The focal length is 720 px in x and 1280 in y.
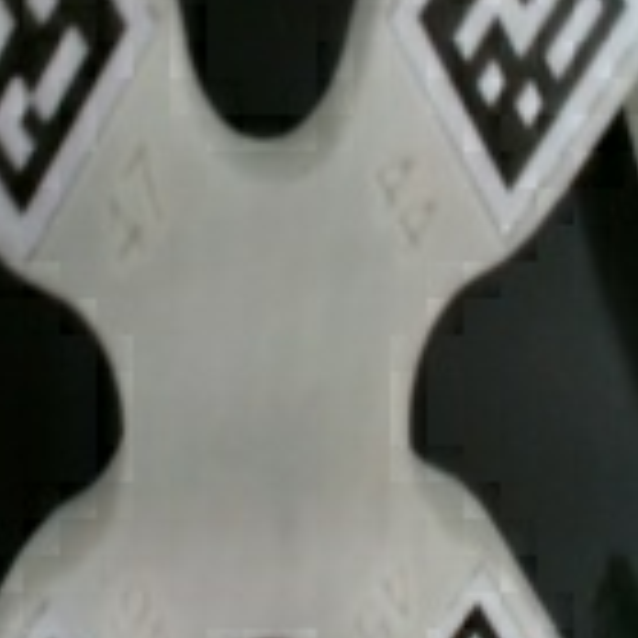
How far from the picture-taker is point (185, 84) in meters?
0.090

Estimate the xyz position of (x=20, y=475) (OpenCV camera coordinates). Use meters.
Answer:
(-0.055, 0.016, 0.130)

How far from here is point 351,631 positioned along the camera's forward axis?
0.359 feet

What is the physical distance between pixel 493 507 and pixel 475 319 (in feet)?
0.068

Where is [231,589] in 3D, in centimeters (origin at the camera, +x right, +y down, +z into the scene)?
(-1.3, 2.2, 10.5)

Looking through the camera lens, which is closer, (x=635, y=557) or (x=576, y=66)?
(x=576, y=66)

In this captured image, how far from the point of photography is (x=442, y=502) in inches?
4.42

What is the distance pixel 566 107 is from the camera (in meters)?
0.097

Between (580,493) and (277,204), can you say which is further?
(580,493)

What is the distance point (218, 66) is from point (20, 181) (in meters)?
0.062

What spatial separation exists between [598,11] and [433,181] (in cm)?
2.4

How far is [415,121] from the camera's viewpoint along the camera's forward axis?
94 mm

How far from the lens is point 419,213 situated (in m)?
0.097

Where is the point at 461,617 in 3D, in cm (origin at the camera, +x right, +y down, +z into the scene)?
(2.1, 2.5, 11.2)

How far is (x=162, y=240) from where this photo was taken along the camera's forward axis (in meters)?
0.093

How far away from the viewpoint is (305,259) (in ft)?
0.315

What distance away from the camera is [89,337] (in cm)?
13.5

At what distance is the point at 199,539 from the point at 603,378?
8.8cm

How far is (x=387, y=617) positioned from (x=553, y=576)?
4.8cm
